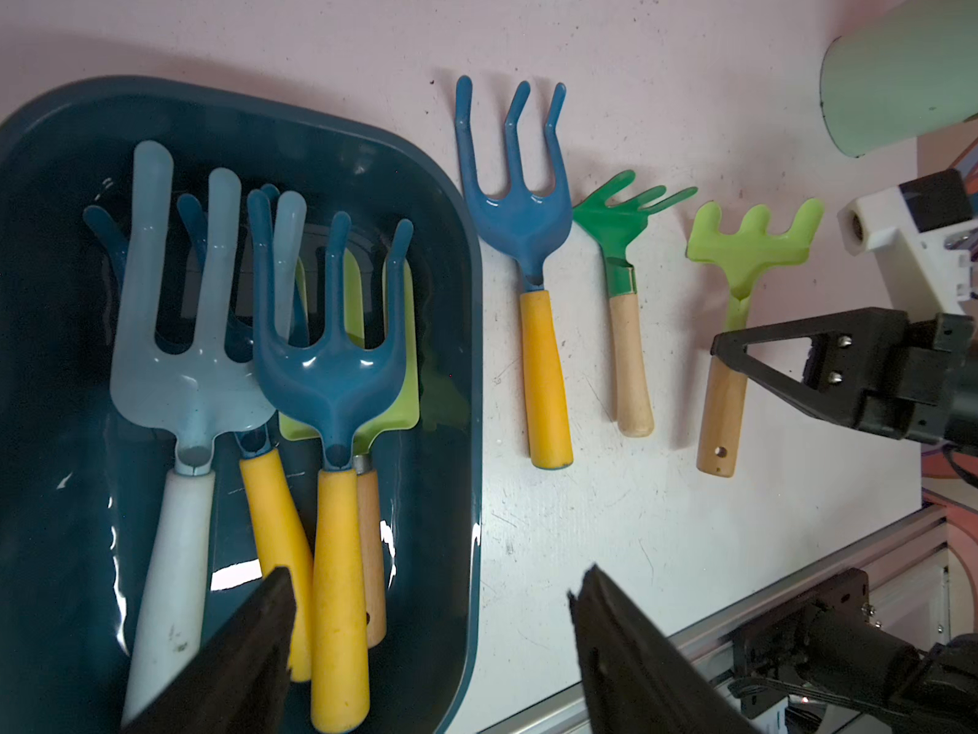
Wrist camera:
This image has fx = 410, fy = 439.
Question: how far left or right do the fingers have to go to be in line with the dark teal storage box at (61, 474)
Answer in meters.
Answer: 0.150 meters left

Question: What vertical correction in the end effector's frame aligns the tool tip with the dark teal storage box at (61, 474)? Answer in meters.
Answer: 0.026 meters down

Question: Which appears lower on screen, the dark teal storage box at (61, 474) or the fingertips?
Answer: the fingertips

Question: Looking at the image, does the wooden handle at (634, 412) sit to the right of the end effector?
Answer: yep

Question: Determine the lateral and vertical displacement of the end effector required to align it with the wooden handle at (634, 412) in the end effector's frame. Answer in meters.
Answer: 0.133 meters right, 0.063 meters down

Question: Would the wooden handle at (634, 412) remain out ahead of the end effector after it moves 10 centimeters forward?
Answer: yep

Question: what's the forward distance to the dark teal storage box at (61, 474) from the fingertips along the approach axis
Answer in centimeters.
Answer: ~6.6 centimeters

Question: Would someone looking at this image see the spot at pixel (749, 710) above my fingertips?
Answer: nope

